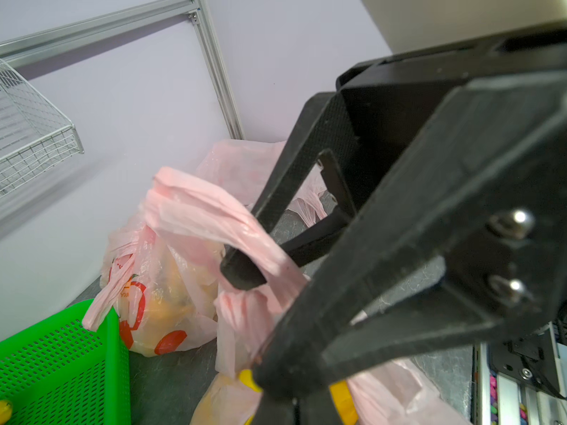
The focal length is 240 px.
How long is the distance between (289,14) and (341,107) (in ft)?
2.014

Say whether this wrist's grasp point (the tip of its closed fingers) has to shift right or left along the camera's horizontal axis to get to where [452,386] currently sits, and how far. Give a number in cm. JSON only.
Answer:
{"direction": "right", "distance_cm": 22.5}

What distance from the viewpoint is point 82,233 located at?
0.538 metres

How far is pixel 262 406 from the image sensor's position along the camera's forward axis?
0.061 metres

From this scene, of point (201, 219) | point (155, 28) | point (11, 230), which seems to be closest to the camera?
point (201, 219)

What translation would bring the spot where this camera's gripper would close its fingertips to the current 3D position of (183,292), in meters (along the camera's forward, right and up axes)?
(0.281, -0.158, -0.066)

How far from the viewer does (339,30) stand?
0.521 m

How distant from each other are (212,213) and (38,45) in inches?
21.98

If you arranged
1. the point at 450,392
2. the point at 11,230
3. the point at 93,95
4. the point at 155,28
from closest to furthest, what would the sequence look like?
the point at 450,392
the point at 11,230
the point at 93,95
the point at 155,28

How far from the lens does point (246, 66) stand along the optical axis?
27.08 inches

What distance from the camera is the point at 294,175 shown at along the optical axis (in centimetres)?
8.6

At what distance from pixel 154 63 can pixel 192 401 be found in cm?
66.9

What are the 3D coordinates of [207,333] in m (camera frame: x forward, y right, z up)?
(0.382, -0.120, -0.178)

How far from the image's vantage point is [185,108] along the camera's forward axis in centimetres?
68.6

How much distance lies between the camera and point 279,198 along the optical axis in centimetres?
8.7

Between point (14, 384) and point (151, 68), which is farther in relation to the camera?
point (151, 68)

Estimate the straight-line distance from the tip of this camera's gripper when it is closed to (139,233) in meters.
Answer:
0.389

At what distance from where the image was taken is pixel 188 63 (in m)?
0.663

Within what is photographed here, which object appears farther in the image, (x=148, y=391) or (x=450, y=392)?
(x=148, y=391)

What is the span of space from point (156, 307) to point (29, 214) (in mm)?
328

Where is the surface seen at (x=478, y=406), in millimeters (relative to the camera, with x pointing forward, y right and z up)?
(299, 248, -231)

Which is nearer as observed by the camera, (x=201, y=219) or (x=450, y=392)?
(x=201, y=219)

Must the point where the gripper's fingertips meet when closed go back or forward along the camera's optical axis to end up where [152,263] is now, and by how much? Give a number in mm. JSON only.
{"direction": "forward", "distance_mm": 288}

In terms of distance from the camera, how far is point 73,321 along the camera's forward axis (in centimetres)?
38.6

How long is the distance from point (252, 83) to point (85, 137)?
0.438 metres

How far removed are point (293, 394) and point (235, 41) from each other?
782 millimetres

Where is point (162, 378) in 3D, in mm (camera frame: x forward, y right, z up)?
(387, -192, -247)
